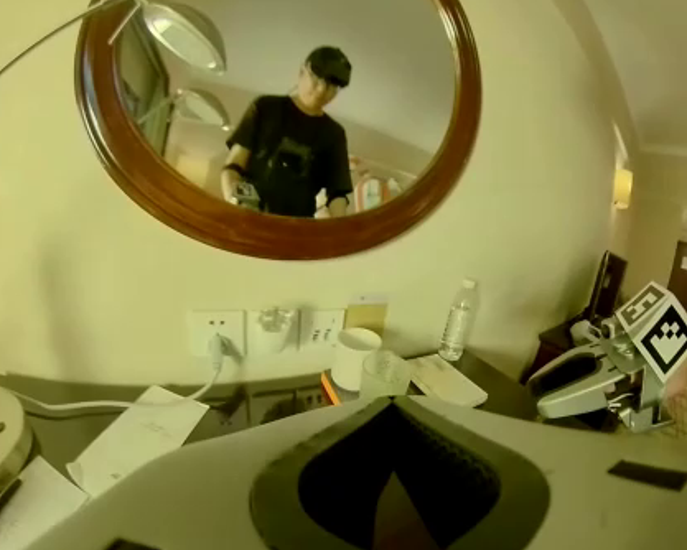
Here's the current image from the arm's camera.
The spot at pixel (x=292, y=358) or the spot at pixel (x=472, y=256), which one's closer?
The spot at pixel (x=292, y=358)

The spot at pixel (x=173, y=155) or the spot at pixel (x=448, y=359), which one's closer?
The spot at pixel (x=173, y=155)

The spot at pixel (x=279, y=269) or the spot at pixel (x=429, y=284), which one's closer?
The spot at pixel (x=279, y=269)

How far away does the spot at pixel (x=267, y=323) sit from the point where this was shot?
Approx. 390 mm

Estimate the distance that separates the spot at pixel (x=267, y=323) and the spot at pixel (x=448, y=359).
Approx. 466 mm

